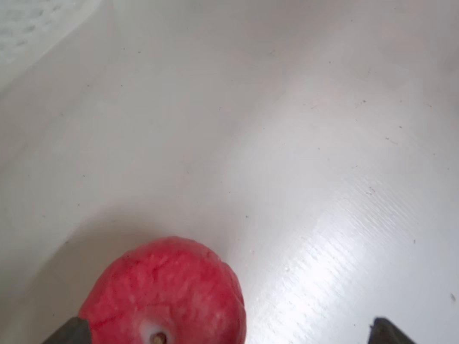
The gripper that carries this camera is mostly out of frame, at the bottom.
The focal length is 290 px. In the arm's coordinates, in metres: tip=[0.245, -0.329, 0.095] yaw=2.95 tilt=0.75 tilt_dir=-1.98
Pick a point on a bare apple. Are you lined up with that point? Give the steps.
Bare apple: pixel (166, 328)
Spot straight below the gripper: (219, 316)
Gap right in the picture ≈ -0.022 m
Gap up in the picture ≈ -0.004 m
Picture right, in the arm's axes = (cos(yaw), sin(yaw)) = (cos(2.95), sin(2.95)) = (-0.982, 0.190)
Picture up, in the arm's axes = (-sin(yaw), cos(yaw)) = (-0.190, -0.982)
Move = gap right · picture right + gap up · picture up = -0.022 · (-0.982, 0.190) + (-0.004) · (-0.190, -0.982) = (0.022, 0.000) m
Target = tip + move = (0.245, -0.329) + (0.022, 0.000) = (0.267, -0.329) m
Length of the move = √(0.022² + 0.000²) = 0.022 m
Lined up (within 0.02 m)? 0.022 ≥ 0.02, so no
